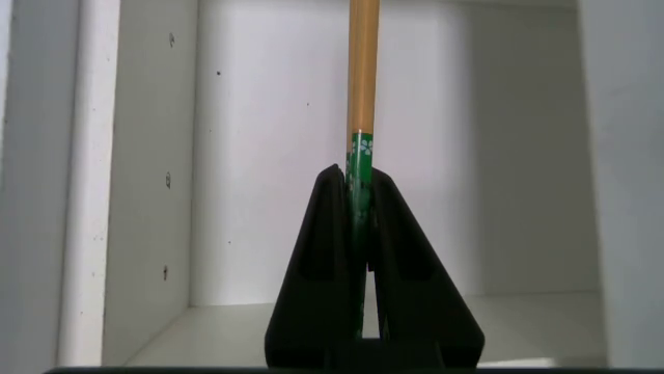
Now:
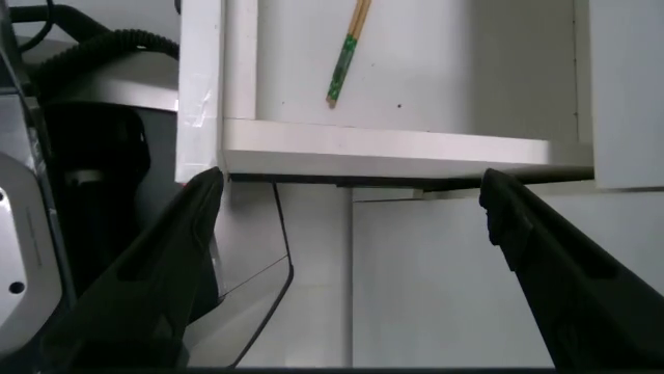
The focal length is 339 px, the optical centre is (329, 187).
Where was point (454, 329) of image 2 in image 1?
out of view
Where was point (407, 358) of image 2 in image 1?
out of view
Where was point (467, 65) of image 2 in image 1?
[461, 185]
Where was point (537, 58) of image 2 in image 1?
[556, 166]
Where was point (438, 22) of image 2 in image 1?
[422, 135]
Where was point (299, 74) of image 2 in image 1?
[252, 214]
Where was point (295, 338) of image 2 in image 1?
out of view
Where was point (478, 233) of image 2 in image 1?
out of view
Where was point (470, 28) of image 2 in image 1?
[464, 138]
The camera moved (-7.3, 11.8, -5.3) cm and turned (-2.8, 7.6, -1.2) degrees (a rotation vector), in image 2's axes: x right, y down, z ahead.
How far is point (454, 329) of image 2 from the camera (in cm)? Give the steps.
Same point in image 1: out of view, so can't triangulate
Depth by eye ~ 32.7 cm
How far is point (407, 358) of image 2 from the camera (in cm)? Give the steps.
Same point in image 1: out of view, so can't triangulate
Depth by eye ~ 41.7 cm
